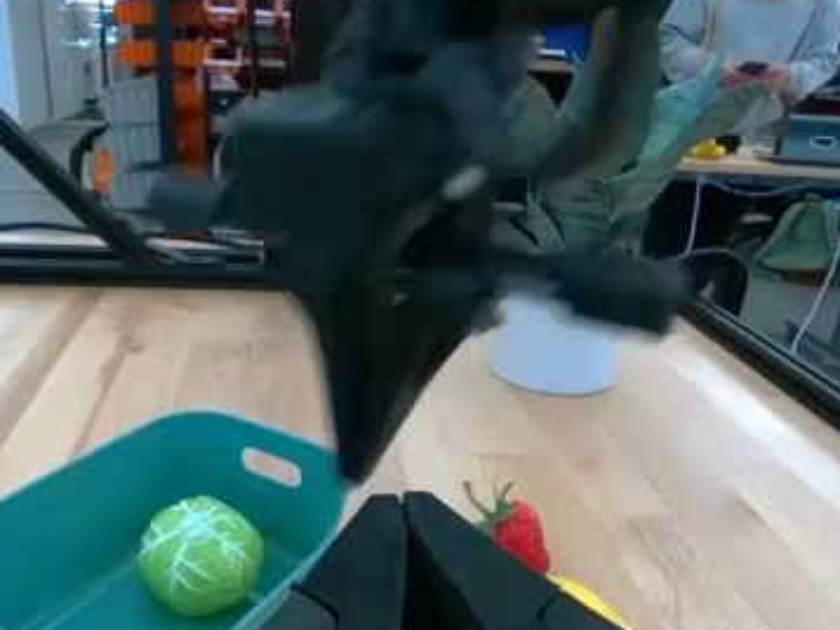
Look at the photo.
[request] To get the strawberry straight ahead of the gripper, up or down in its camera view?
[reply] Down
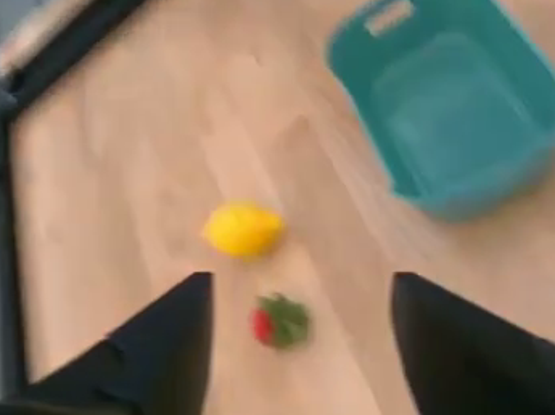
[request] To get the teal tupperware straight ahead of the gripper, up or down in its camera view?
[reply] Up
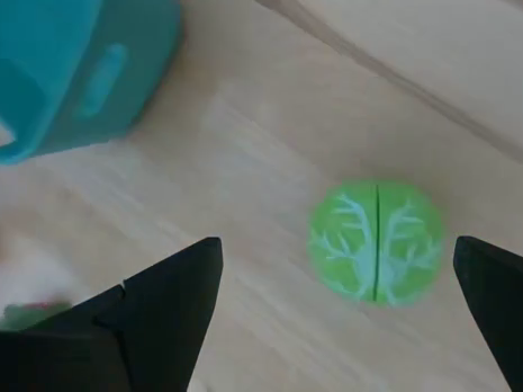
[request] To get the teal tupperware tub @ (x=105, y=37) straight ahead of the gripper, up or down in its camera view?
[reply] Up
